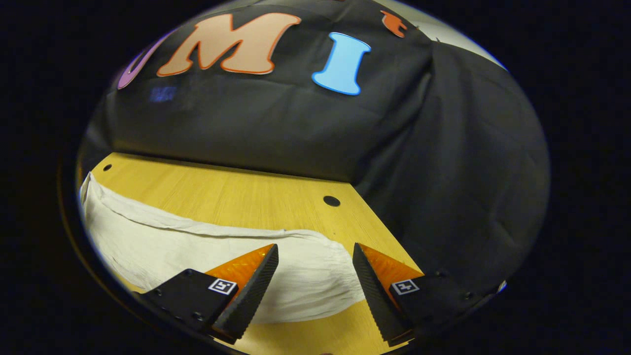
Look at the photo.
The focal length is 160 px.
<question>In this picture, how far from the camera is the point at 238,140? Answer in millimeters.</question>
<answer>I'd estimate 410 millimeters.</answer>
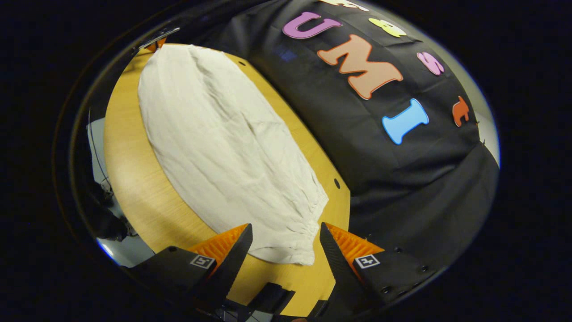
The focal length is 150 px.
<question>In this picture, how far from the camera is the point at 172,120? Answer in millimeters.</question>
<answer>I'd estimate 176 millimeters.</answer>
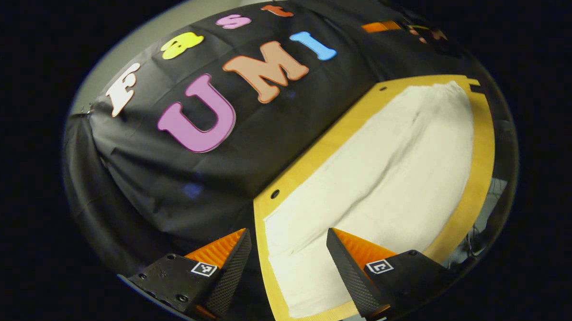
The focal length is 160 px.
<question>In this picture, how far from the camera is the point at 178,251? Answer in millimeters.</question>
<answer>I'd estimate 535 millimeters.</answer>
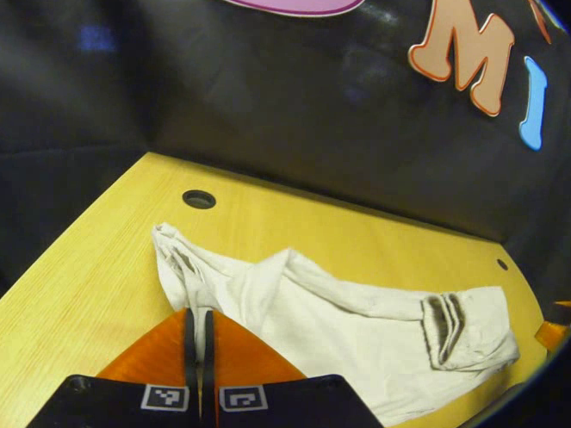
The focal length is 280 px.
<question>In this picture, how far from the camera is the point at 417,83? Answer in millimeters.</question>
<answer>I'd estimate 395 millimeters.</answer>
